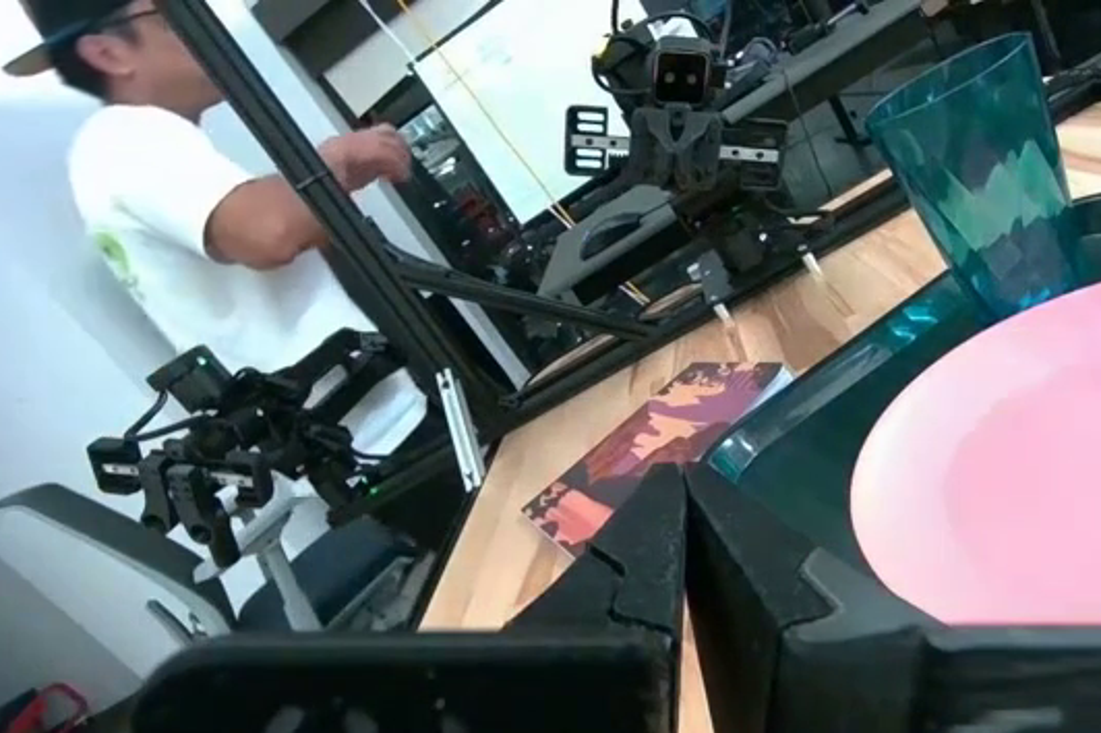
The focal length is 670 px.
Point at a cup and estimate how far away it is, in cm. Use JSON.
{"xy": [963, 133], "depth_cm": 34.0}
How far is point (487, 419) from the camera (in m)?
0.824
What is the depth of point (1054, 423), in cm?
32.7
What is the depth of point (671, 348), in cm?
74.1
